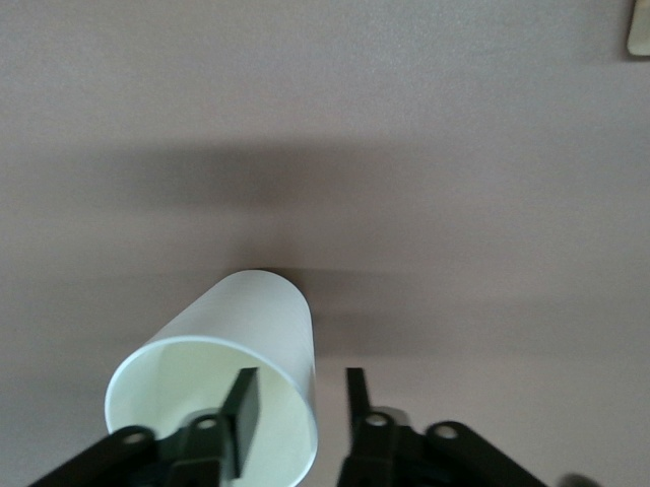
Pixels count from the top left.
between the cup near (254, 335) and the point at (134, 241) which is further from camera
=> The more distant is the point at (134, 241).
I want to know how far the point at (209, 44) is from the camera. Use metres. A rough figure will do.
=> The point at (209, 44) sits about 0.16 m away.
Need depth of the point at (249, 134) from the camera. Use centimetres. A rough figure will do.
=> I'd estimate 18 cm.
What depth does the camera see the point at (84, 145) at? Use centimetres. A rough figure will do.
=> Looks like 18 cm.
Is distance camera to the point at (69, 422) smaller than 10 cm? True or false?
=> false
